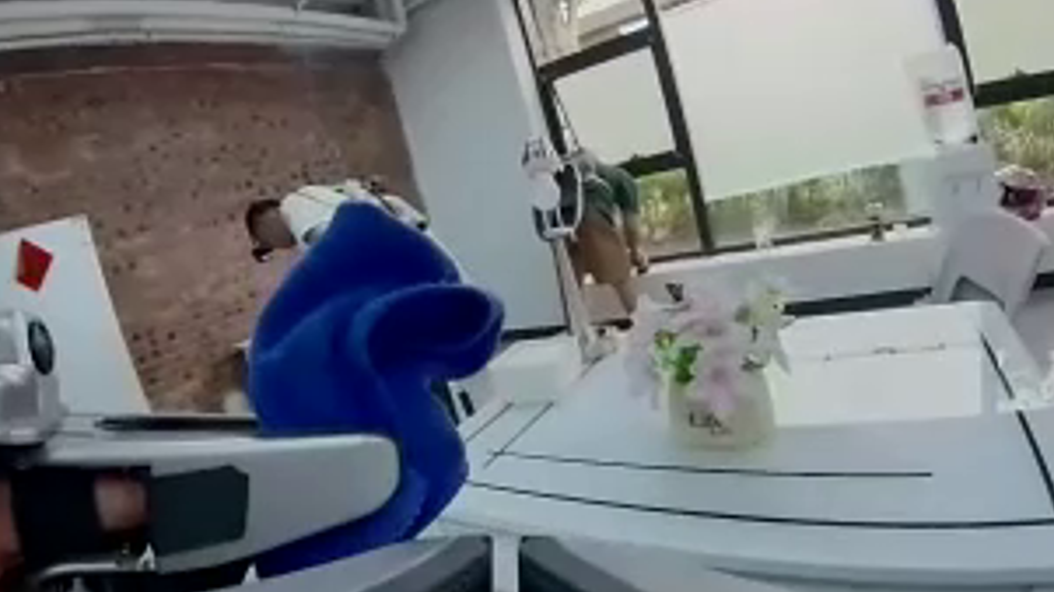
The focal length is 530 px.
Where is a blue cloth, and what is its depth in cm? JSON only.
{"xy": [358, 373], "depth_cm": 16.1}
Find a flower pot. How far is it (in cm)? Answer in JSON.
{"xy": [716, 366], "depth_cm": 51.5}
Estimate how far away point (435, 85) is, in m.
3.869
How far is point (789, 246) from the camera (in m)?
3.053
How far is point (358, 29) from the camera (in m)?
3.399
